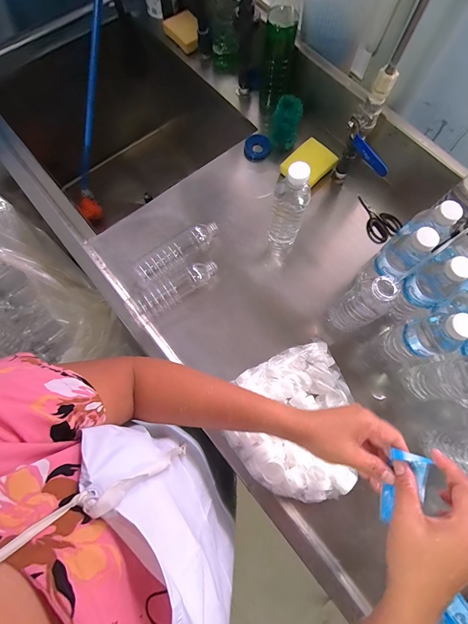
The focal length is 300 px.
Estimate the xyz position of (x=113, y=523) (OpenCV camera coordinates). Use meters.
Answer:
(-0.082, 0.144, 0.201)

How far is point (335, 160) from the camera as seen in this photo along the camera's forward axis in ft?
1.998

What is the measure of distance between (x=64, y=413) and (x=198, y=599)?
180 mm

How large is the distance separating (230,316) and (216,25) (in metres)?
0.671

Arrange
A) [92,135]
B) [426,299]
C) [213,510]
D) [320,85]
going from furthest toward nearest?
1. [92,135]
2. [320,85]
3. [426,299]
4. [213,510]

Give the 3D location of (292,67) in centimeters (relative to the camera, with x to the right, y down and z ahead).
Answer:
(12.0, -50.2, 60.7)

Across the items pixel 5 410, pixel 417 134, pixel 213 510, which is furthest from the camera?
pixel 417 134

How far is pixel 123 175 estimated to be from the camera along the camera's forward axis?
1.090 m

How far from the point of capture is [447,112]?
1.832 ft

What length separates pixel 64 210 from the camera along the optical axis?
0.631 metres

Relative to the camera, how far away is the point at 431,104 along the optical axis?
0.575 meters

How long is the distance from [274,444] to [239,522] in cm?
105.3

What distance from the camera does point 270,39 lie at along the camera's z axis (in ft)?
1.896

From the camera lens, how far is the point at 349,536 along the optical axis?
1.454 ft

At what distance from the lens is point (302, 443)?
32.5cm

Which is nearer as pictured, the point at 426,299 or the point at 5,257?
the point at 426,299

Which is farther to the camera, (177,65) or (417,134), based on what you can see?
(177,65)

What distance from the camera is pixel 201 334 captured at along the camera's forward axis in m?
0.543

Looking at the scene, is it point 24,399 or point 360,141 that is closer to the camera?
point 24,399

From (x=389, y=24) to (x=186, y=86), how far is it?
0.750 metres

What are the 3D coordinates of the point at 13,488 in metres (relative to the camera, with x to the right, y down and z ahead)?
(-0.133, 0.106, 0.178)

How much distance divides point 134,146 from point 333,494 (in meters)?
1.232

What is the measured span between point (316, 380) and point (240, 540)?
3.632 ft
